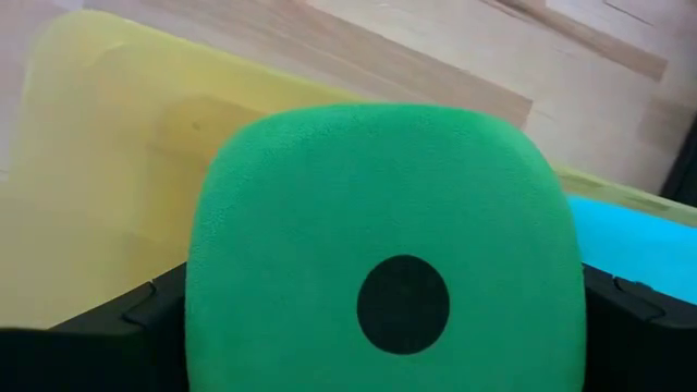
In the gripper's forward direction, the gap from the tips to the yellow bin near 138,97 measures 3.1 inches.
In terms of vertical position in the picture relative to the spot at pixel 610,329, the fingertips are further up.
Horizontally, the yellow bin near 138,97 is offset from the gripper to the left.
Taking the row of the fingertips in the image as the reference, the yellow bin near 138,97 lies above it.
